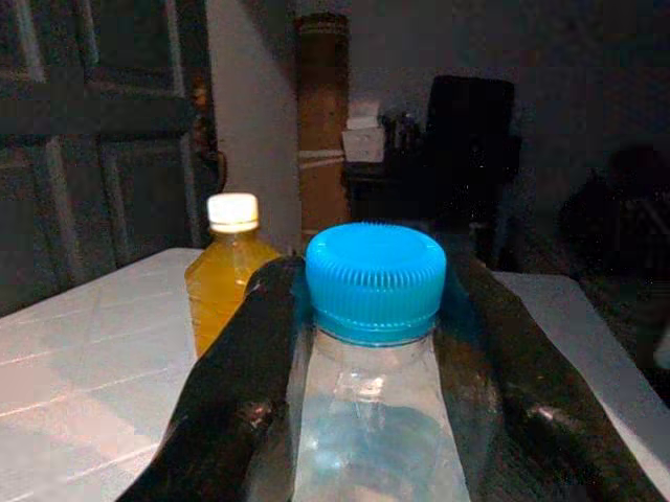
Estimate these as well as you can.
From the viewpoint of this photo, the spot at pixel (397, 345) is 83 mm away.
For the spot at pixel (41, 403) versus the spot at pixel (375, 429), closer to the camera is the spot at pixel (375, 429).
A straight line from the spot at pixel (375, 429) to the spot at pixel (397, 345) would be 21 mm long.
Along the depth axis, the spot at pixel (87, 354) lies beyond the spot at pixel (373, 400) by 393 mm.
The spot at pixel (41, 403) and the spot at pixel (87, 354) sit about 92 mm from each other.
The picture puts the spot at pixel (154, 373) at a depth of 438 mm.
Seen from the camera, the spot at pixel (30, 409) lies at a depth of 385 mm.
